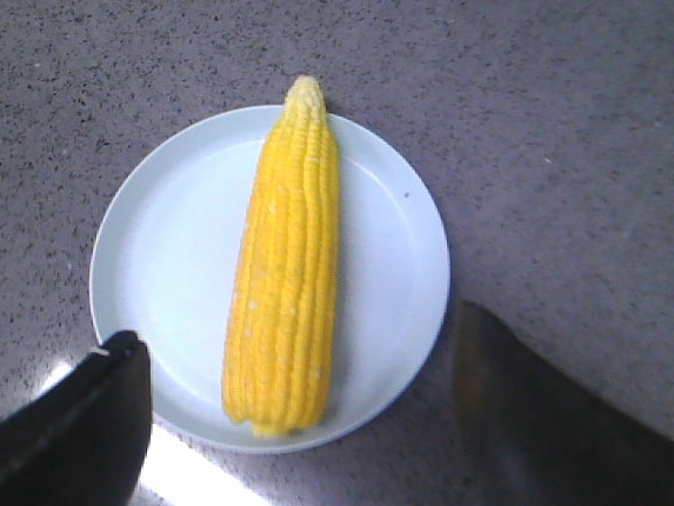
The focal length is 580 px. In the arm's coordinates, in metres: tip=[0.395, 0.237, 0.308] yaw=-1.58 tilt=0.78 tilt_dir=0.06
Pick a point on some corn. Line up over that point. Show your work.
Corn: at (280, 326)
Going straight down, the gripper lands at: (335, 424)
Offset right in the picture ≈ -0.022 m
Offset up in the picture ≈ 0.040 m
Picture right, in the arm's axes = (cos(yaw), sin(yaw)) = (cos(-1.58), sin(-1.58)) = (-0.009, -1.000)
Picture up, in the arm's axes = (-sin(yaw), cos(yaw)) = (1.000, -0.009)
Move = offset right × picture right + offset up × picture up = -0.022 × (-0.009, -1.000) + 0.040 × (1.000, -0.009) = (0.040, 0.022) m
Goal = tip + move = (0.395, 0.237) + (0.040, 0.022) = (0.435, 0.259) m
Length of the move = √(0.040² + 0.022²) = 0.046 m
Lined up to begin with (within 0.02 m)? 0.046 ≥ 0.02, so no
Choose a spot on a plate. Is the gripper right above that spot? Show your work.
Plate: at (168, 238)
Going straight down, the gripper lands at: (335, 424)
Offset right in the picture ≈ -0.089 m
Offset up in the picture ≈ 0.100 m
Picture right, in the arm's axes = (cos(yaw), sin(yaw)) = (cos(-1.58), sin(-1.58)) = (-0.009, -1.000)
Picture up, in the arm's axes = (-sin(yaw), cos(yaw)) = (1.000, -0.009)
Move = offset right × picture right + offset up × picture up = -0.089 × (-0.009, -1.000) + 0.100 × (1.000, -0.009) = (0.101, 0.088) m
Goal = tip + move = (0.395, 0.237) + (0.101, 0.088) = (0.496, 0.325) m
Length of the move = √(0.101² + 0.088²) = 0.134 m
Lined up (within 0.02 m)? 0.134 ≥ 0.02, so no
